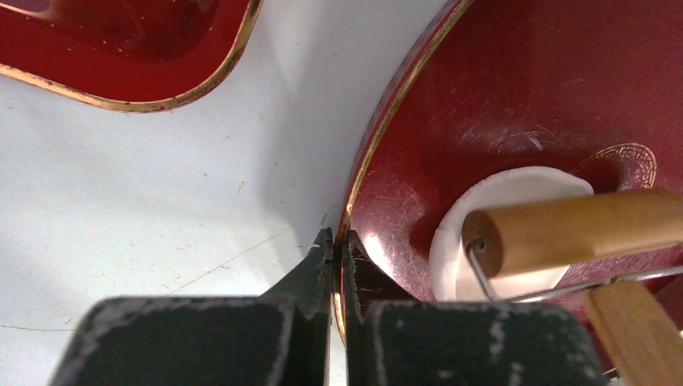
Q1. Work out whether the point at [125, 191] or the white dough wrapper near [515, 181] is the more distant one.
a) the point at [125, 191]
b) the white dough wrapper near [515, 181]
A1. b

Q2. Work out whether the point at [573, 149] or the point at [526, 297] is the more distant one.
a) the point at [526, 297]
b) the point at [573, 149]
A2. a

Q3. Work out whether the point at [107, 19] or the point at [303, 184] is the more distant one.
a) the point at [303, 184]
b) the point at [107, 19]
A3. a

